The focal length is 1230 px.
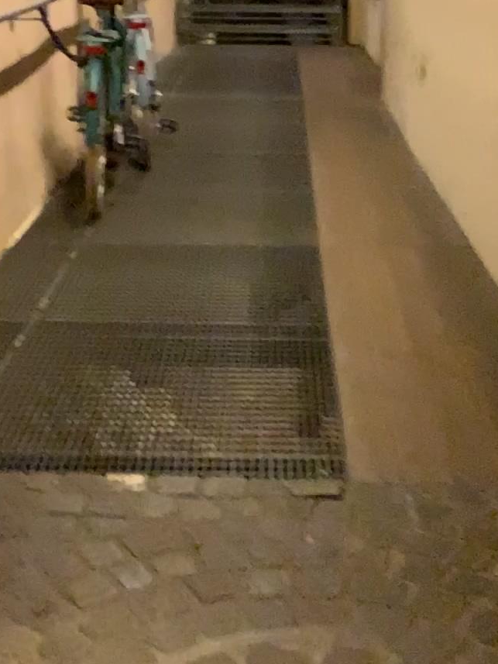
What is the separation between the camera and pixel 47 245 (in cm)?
478

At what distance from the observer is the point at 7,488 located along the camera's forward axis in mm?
2742

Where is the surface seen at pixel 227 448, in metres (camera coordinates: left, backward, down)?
(0.05, -2.99, 0.28)

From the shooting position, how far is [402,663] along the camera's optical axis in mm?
2123

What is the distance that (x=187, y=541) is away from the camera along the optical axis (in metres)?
2.54

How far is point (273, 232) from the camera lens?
4954 millimetres

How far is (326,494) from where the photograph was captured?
2756 mm

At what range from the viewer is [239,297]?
163 inches

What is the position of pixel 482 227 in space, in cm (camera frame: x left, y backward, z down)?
(-88, -464, -39)

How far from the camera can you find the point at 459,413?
319 centimetres

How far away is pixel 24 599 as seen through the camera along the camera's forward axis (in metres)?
2.32
